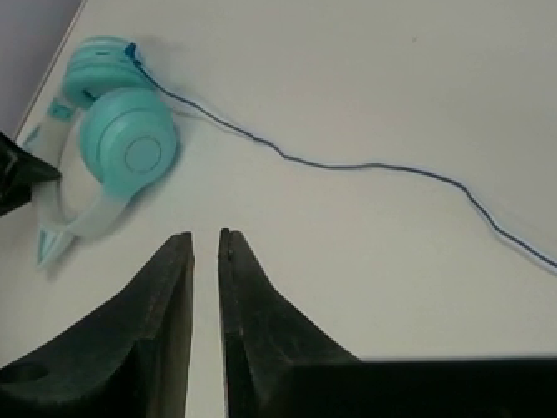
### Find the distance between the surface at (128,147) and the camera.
52.4 centimeters

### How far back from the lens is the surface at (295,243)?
47.2 centimeters

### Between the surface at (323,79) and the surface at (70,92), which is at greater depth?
The surface at (70,92)

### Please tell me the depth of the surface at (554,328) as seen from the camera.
36.1 centimeters

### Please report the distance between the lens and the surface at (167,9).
65.4 centimeters

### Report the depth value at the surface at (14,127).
80.4 centimeters

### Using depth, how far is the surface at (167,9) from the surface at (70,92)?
14.0 centimeters

